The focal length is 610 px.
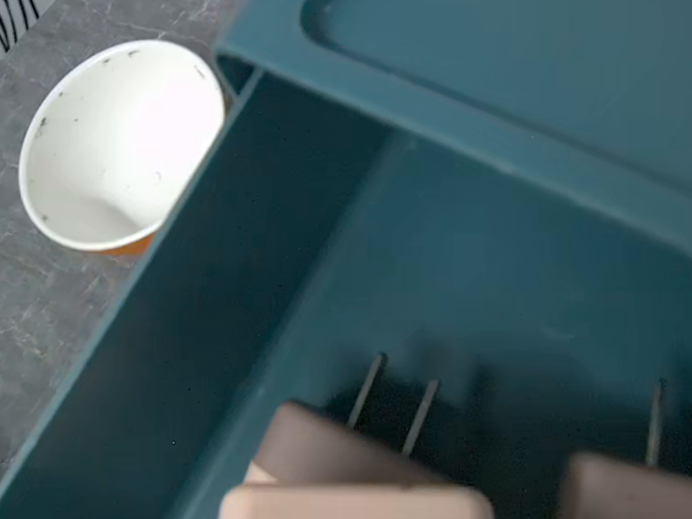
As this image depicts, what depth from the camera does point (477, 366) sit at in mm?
133

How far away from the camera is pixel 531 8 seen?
0.091m

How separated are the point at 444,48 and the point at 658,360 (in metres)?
0.077

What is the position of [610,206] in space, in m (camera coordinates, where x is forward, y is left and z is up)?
(0.077, -0.034, 0.006)

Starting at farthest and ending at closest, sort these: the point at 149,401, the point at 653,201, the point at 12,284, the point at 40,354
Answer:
the point at 12,284 → the point at 40,354 → the point at 149,401 → the point at 653,201

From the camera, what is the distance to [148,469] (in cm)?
12.4

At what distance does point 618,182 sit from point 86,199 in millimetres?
327

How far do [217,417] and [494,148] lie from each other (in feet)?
0.294

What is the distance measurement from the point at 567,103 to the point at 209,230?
0.063 metres

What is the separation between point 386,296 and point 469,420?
0.107ft

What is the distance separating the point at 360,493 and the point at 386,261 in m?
0.069

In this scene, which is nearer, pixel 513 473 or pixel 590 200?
pixel 590 200

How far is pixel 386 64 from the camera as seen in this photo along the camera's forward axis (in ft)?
0.305

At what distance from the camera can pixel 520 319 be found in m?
0.134

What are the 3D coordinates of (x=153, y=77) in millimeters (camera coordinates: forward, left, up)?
(348, 109, 96)

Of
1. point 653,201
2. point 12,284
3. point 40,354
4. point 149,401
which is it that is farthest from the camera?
point 12,284

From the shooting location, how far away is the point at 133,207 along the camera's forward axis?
36.1 cm

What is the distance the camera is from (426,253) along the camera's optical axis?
0.472 ft

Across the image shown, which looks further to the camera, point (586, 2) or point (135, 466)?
point (135, 466)

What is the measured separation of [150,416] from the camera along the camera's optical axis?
0.387 feet

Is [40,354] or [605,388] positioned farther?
[40,354]

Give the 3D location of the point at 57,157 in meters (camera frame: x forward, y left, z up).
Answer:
(0.343, 0.162, 0.053)

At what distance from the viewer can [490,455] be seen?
5.00 inches
